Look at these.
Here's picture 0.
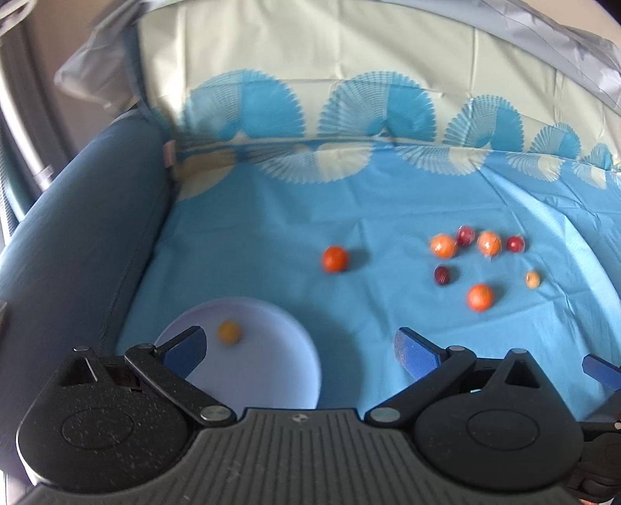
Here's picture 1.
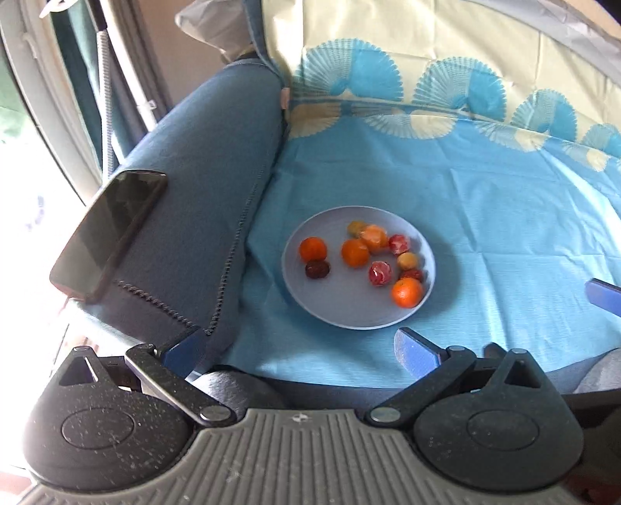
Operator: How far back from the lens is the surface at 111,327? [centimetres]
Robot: 20.4 centimetres
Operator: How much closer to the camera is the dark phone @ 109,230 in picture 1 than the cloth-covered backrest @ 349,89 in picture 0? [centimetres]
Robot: 27.2 centimetres
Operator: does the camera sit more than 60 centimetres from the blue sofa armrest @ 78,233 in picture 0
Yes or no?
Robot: no
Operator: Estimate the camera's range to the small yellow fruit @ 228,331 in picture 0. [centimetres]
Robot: 31.8 centimetres
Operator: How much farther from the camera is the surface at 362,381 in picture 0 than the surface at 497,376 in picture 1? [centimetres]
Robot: 22.0 centimetres
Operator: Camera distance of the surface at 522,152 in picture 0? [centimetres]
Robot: 57.6 centimetres
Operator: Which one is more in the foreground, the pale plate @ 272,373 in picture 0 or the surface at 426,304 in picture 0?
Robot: the pale plate @ 272,373 in picture 0
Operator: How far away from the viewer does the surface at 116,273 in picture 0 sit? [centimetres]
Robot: 34.3 centimetres
